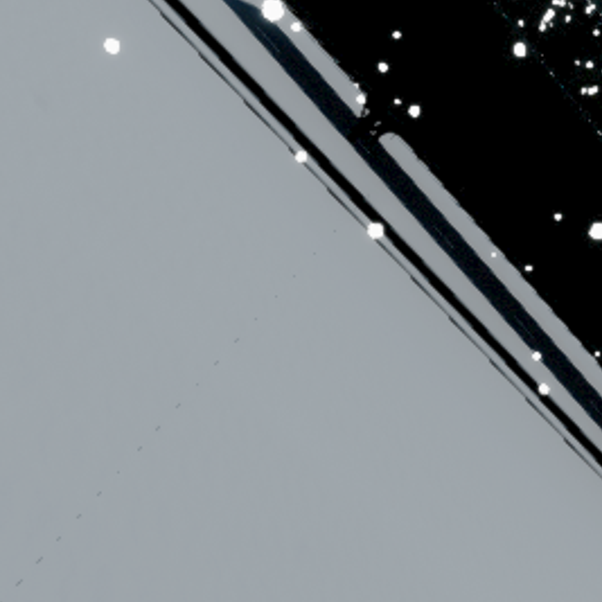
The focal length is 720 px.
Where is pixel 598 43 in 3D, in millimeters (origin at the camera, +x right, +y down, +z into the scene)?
(16482, -14254, 38307)

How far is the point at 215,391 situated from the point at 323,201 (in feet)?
19.7

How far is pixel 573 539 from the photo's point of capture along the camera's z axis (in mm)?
8979

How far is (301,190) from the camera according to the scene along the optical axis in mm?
10751

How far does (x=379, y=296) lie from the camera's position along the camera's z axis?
396 inches

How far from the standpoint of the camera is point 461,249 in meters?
15.4

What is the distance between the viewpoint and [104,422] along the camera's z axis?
4.66 m

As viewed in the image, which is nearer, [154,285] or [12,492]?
[12,492]

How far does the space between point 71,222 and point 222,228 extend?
209 centimetres

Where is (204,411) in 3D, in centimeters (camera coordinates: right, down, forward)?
(-64, 80, 540)

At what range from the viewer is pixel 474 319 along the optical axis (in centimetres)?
1223

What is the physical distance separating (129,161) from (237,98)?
15.0 feet

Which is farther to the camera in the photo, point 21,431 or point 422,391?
point 422,391

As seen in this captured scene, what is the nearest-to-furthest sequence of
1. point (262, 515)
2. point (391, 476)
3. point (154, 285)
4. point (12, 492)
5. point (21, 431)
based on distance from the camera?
point (12, 492) → point (21, 431) → point (262, 515) → point (154, 285) → point (391, 476)

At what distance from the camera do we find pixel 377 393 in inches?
305

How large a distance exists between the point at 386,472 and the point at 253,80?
7.45 metres

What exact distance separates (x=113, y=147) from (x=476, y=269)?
953cm

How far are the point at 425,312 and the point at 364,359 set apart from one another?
10.7 feet

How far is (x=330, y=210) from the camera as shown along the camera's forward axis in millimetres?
11125

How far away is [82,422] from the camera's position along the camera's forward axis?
4.52m

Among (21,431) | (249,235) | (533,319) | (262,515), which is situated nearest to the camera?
(21,431)

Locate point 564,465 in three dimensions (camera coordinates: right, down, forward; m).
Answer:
(4.31, 2.69, 11.04)

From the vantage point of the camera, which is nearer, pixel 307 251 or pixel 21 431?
pixel 21 431
